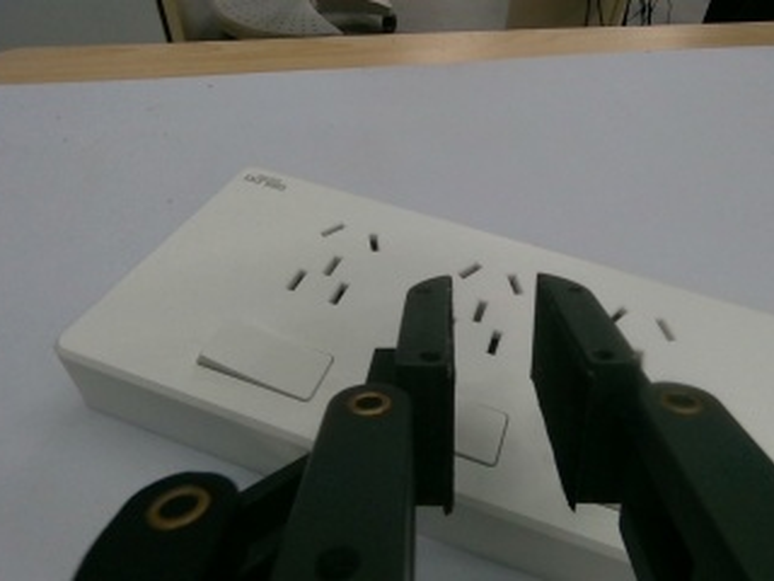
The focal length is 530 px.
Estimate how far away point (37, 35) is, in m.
1.062
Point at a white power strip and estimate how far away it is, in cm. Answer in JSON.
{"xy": [235, 332], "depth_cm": 12.9}
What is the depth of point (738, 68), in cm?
35.1
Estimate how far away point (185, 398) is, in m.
0.118
